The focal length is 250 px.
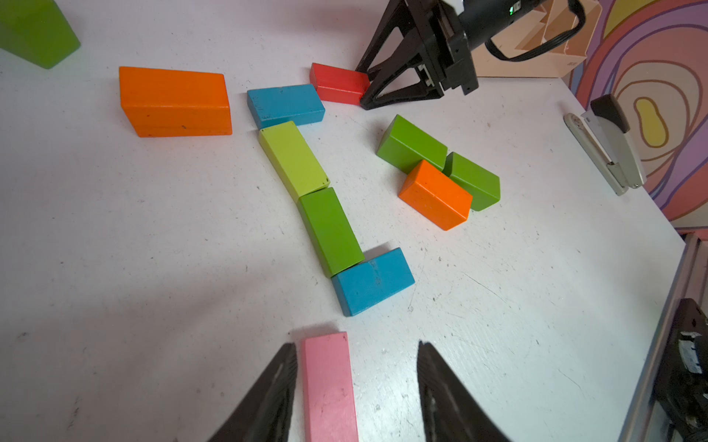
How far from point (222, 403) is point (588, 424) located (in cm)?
31.2

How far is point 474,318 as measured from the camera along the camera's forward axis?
0.726 ft

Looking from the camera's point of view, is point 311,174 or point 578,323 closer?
point 311,174

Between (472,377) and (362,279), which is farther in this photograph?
(472,377)

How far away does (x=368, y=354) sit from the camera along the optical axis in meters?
0.18

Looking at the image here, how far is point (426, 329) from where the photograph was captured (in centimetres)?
20.1

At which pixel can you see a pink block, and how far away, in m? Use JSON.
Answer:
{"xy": [327, 382], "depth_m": 0.149}

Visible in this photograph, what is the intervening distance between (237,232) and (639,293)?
49.7cm

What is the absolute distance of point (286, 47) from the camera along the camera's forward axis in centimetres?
25.3

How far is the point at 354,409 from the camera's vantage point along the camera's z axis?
0.15 meters

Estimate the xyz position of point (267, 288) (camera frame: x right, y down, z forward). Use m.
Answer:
(-0.059, 0.046, 0.169)

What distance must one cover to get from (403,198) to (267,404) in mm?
192

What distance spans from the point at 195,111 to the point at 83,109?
2.92 inches

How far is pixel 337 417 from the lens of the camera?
14.5cm

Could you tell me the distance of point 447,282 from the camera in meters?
0.22

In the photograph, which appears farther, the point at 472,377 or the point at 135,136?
the point at 472,377

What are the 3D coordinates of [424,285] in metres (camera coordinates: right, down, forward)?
(0.060, 0.055, 0.214)

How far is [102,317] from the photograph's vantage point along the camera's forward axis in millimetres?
133
